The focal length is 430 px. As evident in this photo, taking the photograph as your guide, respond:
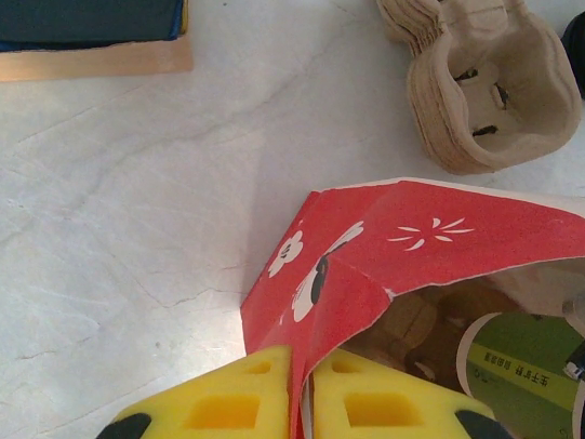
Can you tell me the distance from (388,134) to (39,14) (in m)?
0.270

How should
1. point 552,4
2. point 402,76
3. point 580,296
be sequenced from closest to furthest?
point 580,296, point 402,76, point 552,4

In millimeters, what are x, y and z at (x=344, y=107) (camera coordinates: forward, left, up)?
(355, -44, 94)

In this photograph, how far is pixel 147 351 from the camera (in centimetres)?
31.6

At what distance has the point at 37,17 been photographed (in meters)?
0.272

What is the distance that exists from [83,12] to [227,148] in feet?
0.435

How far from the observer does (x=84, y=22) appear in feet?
0.892

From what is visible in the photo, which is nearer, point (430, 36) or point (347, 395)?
point (347, 395)

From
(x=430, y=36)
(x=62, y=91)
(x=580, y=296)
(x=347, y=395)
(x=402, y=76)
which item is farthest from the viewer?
(x=402, y=76)

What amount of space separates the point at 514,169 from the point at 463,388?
0.215 meters

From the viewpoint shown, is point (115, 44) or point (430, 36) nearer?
point (115, 44)

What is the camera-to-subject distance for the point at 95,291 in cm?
31.2

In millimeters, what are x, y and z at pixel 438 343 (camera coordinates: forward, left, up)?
(308, -106, -90)

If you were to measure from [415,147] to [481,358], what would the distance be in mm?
186

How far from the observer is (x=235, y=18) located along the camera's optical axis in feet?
1.121

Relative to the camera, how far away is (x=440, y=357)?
0.300 m

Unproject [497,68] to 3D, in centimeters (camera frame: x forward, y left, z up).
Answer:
(32.8, -16.2, 11.9)

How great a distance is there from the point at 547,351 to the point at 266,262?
198mm

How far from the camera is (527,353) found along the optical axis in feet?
0.710

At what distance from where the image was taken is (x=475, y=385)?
249 millimetres

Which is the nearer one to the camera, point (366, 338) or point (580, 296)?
point (580, 296)

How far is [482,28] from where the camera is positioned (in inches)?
11.27

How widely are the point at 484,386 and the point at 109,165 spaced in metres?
0.291
